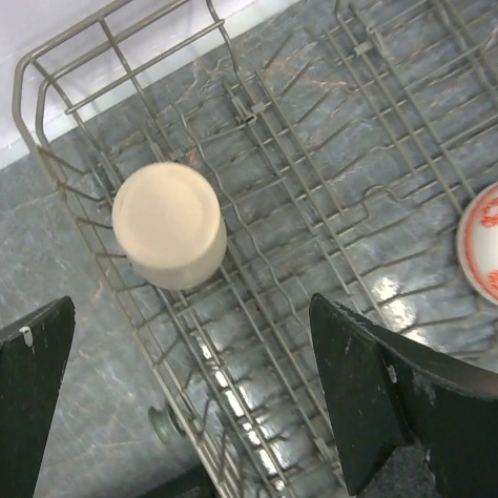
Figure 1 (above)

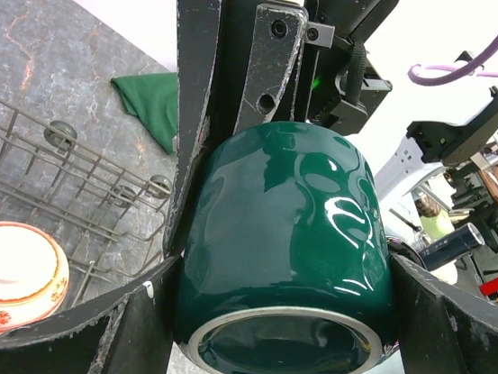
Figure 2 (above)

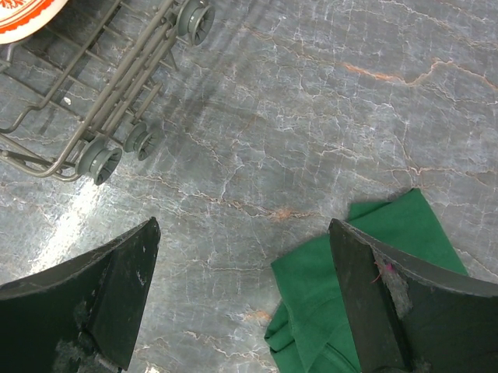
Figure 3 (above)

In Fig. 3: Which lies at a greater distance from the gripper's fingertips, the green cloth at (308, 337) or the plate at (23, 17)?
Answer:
The plate.
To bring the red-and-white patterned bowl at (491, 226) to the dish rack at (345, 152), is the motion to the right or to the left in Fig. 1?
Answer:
Left.
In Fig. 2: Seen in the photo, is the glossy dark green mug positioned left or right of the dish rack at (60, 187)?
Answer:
Right.
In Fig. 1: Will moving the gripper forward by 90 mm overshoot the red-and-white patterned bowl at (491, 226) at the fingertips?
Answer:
No.
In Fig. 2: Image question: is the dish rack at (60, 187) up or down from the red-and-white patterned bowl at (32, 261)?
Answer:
Up.
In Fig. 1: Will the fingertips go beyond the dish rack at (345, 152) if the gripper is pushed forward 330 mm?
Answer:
Yes.
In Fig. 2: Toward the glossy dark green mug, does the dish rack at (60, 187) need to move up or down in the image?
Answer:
Down.
